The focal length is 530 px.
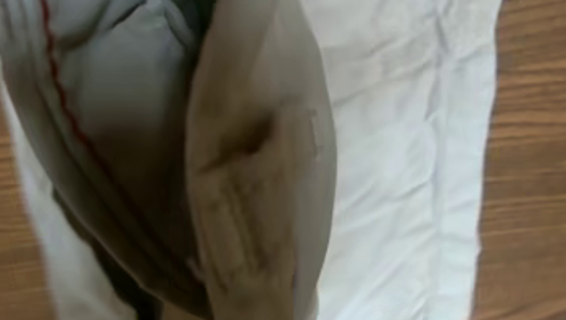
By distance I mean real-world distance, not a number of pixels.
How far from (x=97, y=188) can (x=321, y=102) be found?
14.5 centimetres

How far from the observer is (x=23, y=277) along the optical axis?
0.34m

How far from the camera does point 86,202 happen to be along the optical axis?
309 mm

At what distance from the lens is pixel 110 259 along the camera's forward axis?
0.32 m

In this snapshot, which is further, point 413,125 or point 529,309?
point 529,309

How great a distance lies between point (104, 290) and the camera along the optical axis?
1.058 feet

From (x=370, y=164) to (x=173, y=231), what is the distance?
0.425 ft

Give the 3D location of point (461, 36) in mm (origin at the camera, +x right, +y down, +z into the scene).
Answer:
(114, -79, 339)

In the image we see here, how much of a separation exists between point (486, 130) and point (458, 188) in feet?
0.14

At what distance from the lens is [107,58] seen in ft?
0.99

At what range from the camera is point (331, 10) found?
325mm

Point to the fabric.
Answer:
(253,197)

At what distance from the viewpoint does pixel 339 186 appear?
1.092ft

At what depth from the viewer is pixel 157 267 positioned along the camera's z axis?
316 millimetres

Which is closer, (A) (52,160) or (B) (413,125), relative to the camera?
(A) (52,160)

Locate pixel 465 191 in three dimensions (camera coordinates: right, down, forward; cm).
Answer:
(12.1, 2.1, 35.2)

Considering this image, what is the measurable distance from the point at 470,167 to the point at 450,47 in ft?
0.26

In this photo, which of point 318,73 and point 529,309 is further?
point 529,309
